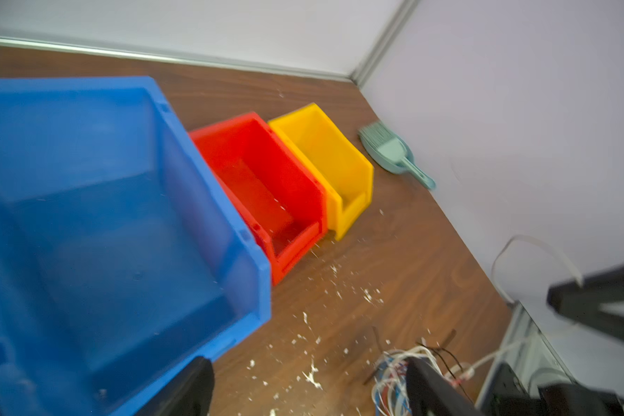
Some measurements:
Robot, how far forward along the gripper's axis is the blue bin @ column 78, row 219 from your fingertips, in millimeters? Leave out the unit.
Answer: 163
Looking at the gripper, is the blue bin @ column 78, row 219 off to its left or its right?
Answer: left
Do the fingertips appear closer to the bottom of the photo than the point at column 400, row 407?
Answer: no
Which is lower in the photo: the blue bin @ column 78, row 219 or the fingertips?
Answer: the fingertips
